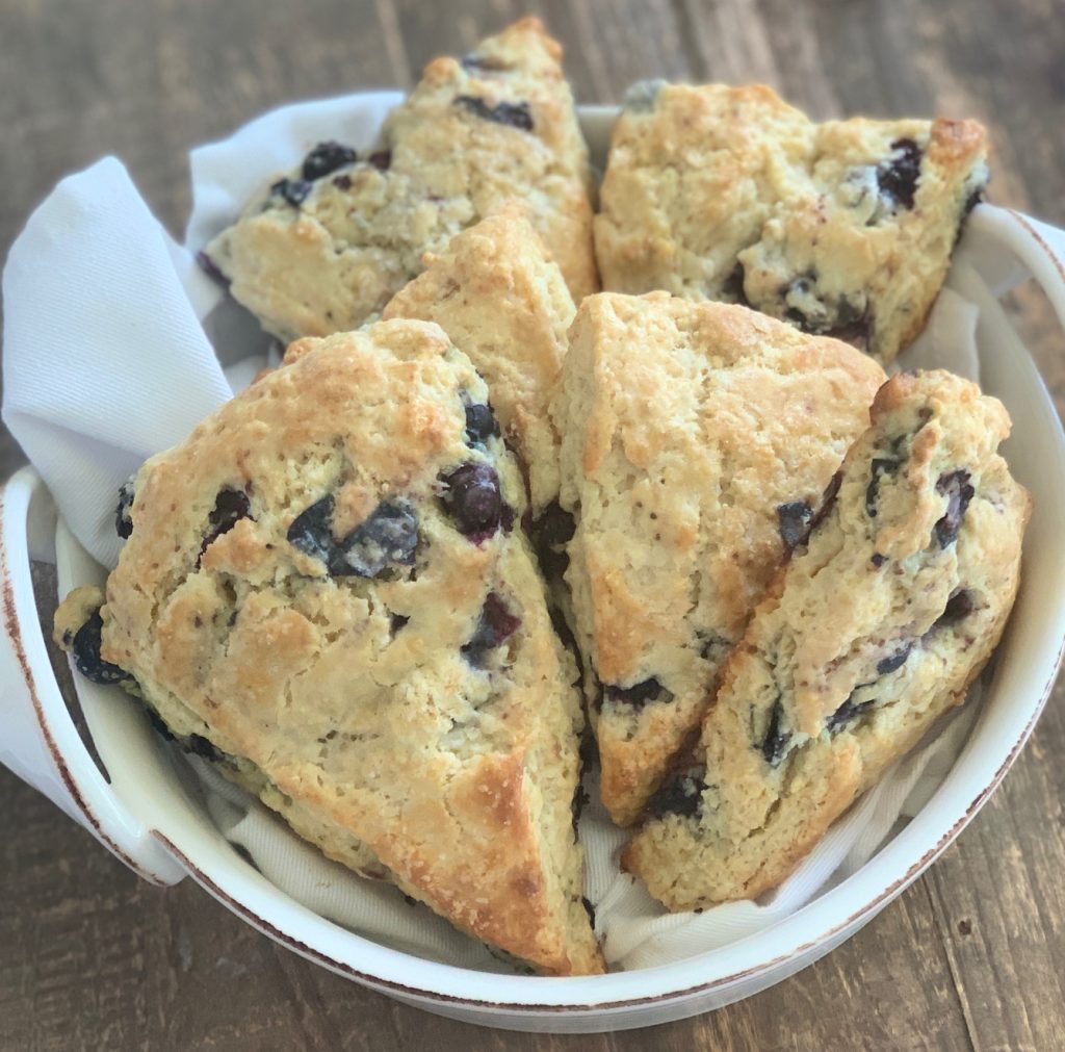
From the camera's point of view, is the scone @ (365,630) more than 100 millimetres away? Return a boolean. true
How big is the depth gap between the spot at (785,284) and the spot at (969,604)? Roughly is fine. about 43 millimetres
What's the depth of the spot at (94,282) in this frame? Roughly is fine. about 323 millimetres
